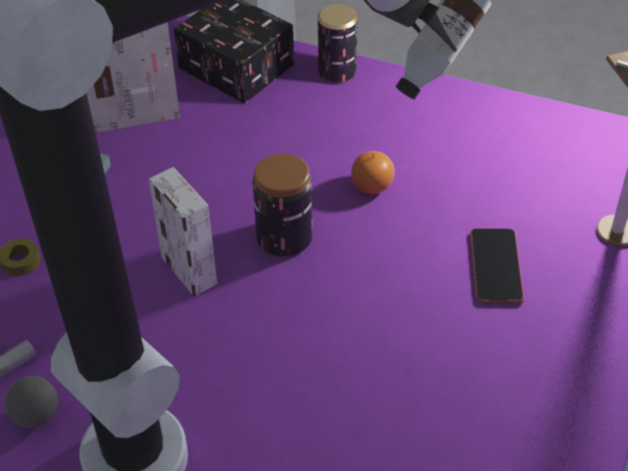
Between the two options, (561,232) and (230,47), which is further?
(230,47)

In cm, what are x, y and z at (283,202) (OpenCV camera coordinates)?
(-4.2, -4.5, 160.3)

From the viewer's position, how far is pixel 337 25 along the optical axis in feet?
6.12

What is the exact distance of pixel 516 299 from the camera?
1.62 m

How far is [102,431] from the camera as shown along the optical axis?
1358 millimetres

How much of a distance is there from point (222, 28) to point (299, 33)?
156.9 centimetres

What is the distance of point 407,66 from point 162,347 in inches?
20.15

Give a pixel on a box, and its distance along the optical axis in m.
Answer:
[235, 48], 1.885 m

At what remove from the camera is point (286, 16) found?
10.744ft

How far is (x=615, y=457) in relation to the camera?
1.46 meters

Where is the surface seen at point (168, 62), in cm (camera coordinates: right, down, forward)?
(-23.0, -27.3, 181.1)

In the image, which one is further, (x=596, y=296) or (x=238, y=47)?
(x=238, y=47)

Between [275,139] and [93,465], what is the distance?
2.167 feet

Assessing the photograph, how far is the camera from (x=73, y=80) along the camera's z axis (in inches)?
37.27

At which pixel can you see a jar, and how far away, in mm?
(282, 204), 1605 mm

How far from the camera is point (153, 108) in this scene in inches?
73.70

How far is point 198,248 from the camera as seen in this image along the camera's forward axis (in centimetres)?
158.3

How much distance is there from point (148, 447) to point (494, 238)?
2.019 feet
